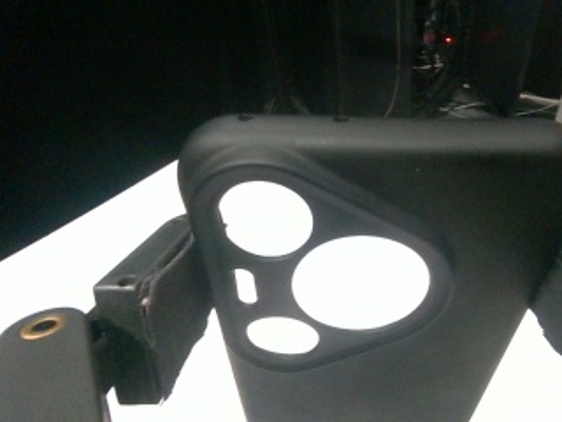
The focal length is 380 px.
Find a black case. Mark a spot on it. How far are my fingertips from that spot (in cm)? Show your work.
Where the fingertips would meet: pixel (359, 232), depth ≈ 11.2 cm
Black case: pixel (468, 189), depth ≈ 6.8 cm
Ahead = object depth − fingertip depth = 6.8 − 11.2 = -4.4 cm
Right of the fingertips ≈ 1.6 cm
Down from the fingertips ≈ -1.0 cm
Total distance = √(ahead² + right² + down²) = √((-4.4)² + 1.6² + (-1.0)²) = 4.8 cm
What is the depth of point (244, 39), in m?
1.473
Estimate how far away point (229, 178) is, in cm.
6.7
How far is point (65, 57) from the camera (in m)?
0.998
